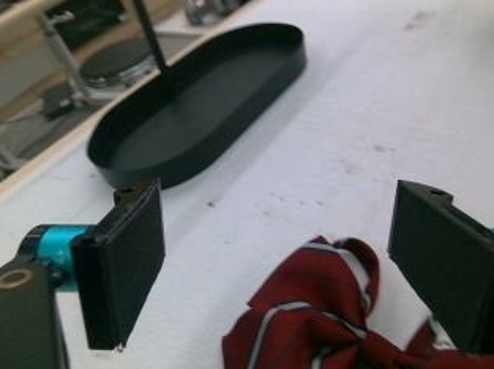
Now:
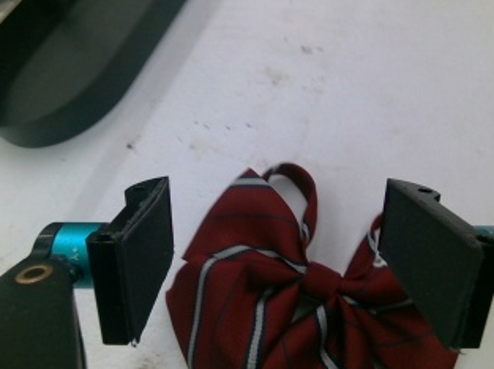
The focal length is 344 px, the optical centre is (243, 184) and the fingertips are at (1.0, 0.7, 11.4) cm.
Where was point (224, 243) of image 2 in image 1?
[289, 297]
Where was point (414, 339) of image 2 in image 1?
out of view
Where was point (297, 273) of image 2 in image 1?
[356, 337]
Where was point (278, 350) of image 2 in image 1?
out of view
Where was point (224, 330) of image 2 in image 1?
out of view
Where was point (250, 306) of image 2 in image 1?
[307, 359]
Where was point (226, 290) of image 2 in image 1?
[286, 339]
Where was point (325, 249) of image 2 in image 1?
[385, 324]
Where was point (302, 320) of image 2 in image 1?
out of view
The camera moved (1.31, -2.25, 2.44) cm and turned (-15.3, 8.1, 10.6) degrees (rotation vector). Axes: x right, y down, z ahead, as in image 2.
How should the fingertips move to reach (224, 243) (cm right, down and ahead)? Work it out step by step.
Match in image 1: (289, 297)
Lens distortion: small
With the camera's turn undone = (289, 297) rotated by (15.3, -8.1, -10.6) degrees = (250, 196)
Disparity in y = 196 − 243 = -47 px
Pixels from centre = 196 − 184 = 12 px
Depth = (focal length × move down − pixels from centre × move ahead) ÷ disparity = (344 × (-2.25) − 12 × 2.44) ÷ (-47) = (-774 − 29.28) ÷ (-47) = -803.28 ÷ (-47) = 17.1 cm
Right of the camera = (x − centre x) × depth ÷ focal length = (224 − 243) × 17.1 ÷ 344 = -0.9 cm
Down from the camera = (y − centre y) × depth ÷ focal length = (243 − 184) × 17.1 ÷ 344 = 2.9 cm
Offset = (right, down, depth) − fingertips = (-0.9, 2.9, 17.1) − (1.0, 0.7, 11.4) = (-1.9, 2.2, 5.7) cm
Between the fingers? no
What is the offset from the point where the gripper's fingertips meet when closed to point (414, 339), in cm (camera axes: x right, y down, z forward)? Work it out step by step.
Match in image 1: out of view, so can't triangulate
Depth by eye ≈ 13.7 cm
Right of the camera ≈ 6.9 cm
Down from the camera ≈ 6.3 cm
Offset = (right, down, depth) − fingertips = (6.9, 6.3, 13.7) − (1.0, 0.7, 11.4) = (5.9, 5.6, 2.3) cm
Between the fingers? no
